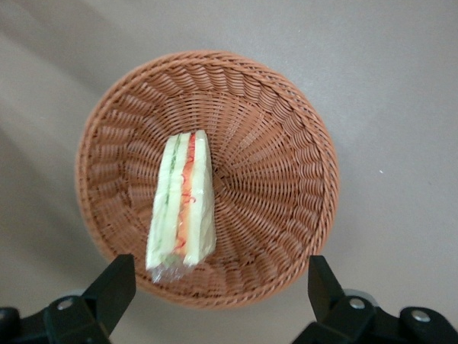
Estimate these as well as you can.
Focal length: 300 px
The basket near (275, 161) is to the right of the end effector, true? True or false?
True
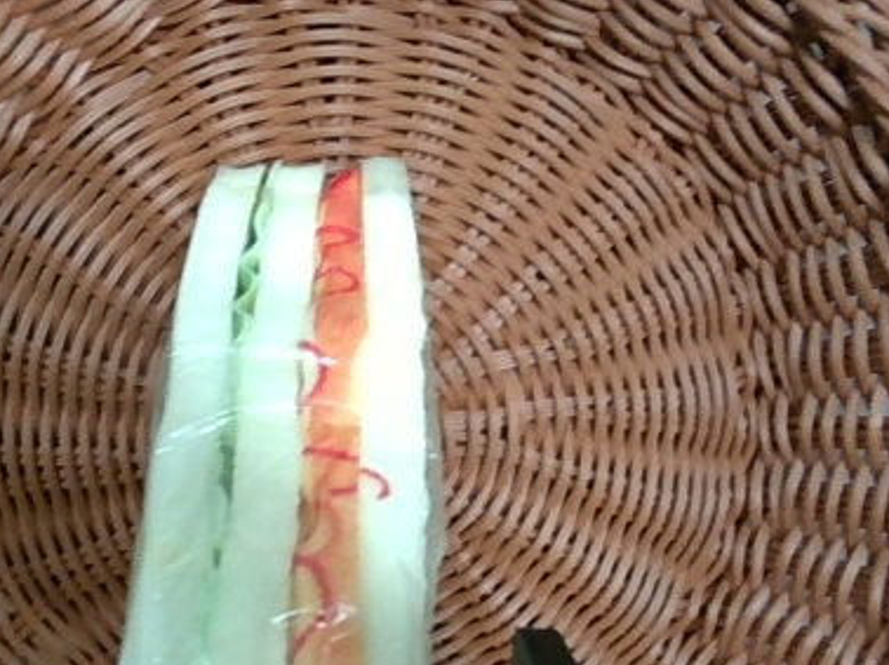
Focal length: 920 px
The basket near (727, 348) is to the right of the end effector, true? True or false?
True
